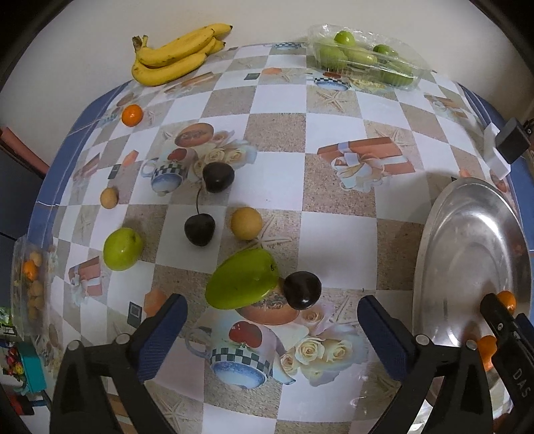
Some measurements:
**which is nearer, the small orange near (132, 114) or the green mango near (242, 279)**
The green mango

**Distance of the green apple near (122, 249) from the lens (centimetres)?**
15.0 centimetres

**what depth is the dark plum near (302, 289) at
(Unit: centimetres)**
13.4 centimetres

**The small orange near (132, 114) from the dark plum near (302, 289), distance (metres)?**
0.336 metres

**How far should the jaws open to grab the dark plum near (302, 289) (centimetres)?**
2.7 centimetres

